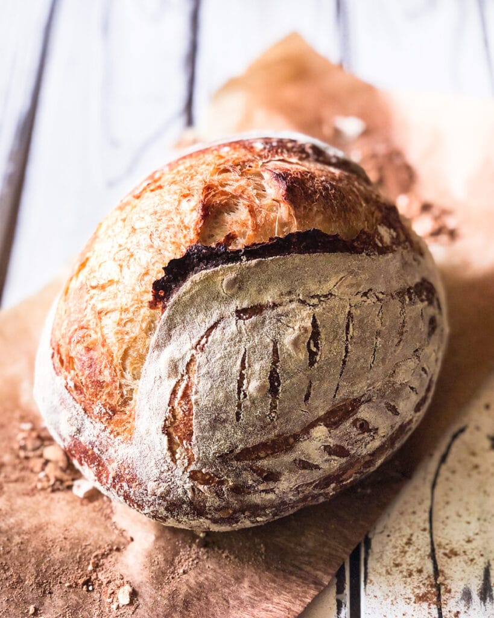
Query: What's the actual width across the sourdough bread loaf at pixel (x=241, y=335)? Use cm. Roughly is fine.
Result: 19 cm
